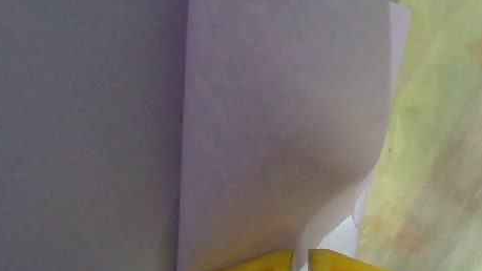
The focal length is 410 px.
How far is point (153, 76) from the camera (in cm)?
6.2
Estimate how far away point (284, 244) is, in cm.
8.5
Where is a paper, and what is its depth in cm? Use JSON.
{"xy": [288, 87], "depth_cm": 6.7}
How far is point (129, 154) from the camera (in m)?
0.062
